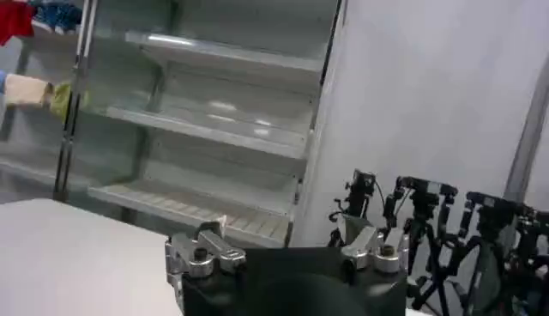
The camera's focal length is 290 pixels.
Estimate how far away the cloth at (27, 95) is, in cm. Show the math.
True size ≈ 13.4 cm
Edges: (27, 106), (29, 77)
Size in the image = √((29 - 27)² + (106 - 77)²) = 29 px
Distance from the camera = focal length × true size / size in the image = 290 × 13.4 / 29 = 134.0 cm
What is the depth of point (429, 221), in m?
1.264
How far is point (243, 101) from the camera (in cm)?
152.5
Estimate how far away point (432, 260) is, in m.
1.199
